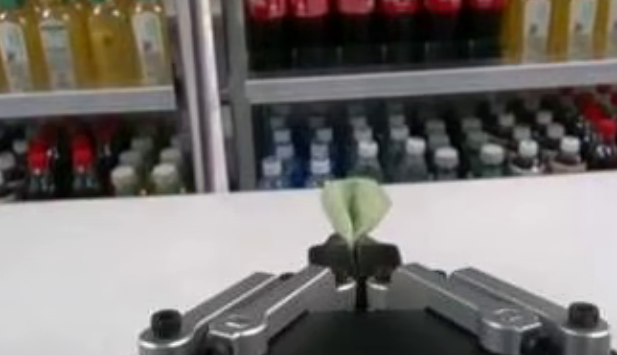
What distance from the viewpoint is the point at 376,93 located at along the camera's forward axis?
3.330 ft

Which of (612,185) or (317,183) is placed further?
(317,183)

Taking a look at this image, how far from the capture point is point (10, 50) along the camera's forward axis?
1003 millimetres

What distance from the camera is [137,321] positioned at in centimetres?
38.0

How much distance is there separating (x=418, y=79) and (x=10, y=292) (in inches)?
28.82

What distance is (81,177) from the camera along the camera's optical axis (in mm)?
1084

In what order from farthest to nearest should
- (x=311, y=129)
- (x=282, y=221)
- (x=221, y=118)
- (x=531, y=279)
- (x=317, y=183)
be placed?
(x=311, y=129), (x=317, y=183), (x=221, y=118), (x=282, y=221), (x=531, y=279)

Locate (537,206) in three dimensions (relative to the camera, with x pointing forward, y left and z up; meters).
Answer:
(0.470, -0.171, -0.021)

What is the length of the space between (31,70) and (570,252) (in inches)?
34.91

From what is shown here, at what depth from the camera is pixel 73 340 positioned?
36.8cm

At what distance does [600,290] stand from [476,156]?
2.437 ft

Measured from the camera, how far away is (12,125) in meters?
1.294

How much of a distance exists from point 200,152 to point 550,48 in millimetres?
593

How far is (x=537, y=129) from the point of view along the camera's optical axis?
3.786 ft

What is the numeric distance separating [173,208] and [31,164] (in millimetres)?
677

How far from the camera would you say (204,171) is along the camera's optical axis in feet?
3.144

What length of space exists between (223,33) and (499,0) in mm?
439

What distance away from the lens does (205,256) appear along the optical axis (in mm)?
435

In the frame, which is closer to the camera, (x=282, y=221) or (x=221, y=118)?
(x=282, y=221)

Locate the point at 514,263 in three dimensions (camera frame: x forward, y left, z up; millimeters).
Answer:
(409, -133, -55)

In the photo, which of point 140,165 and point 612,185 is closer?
point 612,185

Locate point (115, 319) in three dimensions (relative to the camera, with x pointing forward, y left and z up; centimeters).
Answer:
(38.1, 11.1, -8.1)

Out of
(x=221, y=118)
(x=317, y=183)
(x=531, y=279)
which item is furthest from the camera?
(x=317, y=183)
